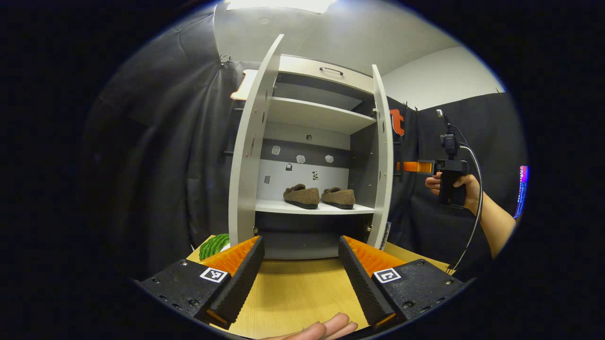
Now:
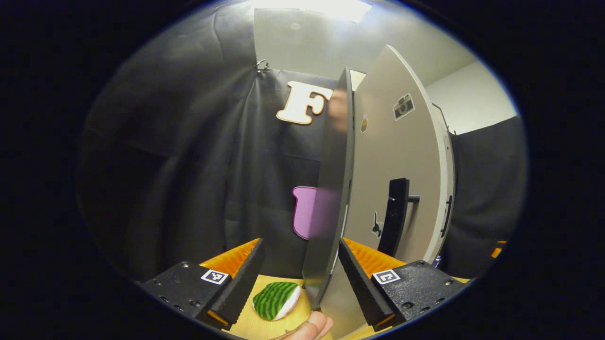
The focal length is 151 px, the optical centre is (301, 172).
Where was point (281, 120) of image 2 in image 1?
[234, 99]
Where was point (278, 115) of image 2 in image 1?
[231, 96]
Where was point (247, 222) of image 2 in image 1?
[206, 183]
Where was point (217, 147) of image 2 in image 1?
[184, 123]
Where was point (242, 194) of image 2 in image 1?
[202, 159]
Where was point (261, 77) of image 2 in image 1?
[224, 68]
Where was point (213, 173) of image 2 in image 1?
[180, 141]
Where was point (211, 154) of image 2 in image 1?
[179, 128]
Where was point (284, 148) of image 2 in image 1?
[235, 121]
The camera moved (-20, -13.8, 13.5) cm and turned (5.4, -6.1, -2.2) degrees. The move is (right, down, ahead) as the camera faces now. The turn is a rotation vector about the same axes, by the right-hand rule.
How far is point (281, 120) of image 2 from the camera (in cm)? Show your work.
Match in image 1: (234, 99)
Lens distortion: too large to triangulate
Depth by eye ≈ 68.7 cm
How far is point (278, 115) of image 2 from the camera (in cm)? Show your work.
Match in image 1: (231, 96)
Lens distortion: too large to triangulate
Depth by eye ≈ 68.4 cm
